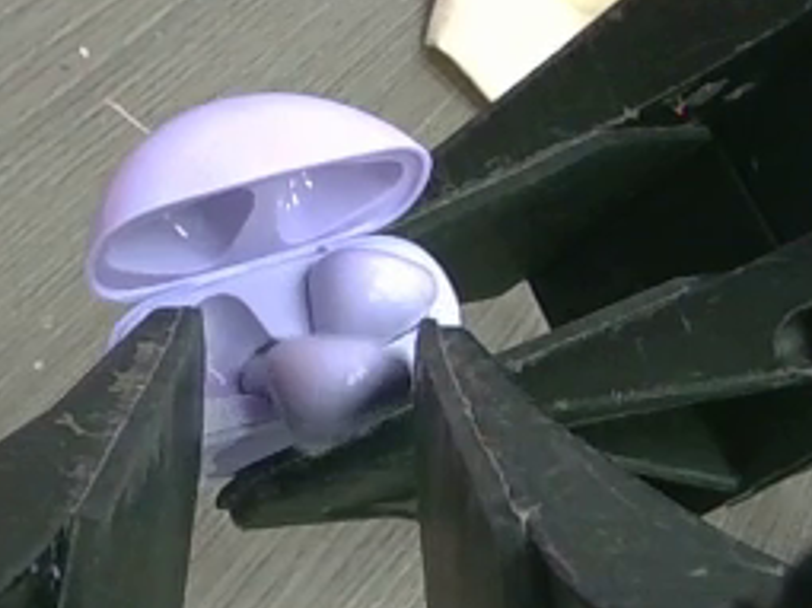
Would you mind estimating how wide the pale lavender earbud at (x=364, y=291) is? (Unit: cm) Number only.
1.0
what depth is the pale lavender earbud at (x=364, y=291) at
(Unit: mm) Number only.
154
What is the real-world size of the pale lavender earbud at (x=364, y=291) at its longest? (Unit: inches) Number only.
0.6
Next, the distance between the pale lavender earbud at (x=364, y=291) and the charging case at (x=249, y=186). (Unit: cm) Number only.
1.9
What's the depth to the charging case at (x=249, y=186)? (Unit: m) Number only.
0.150
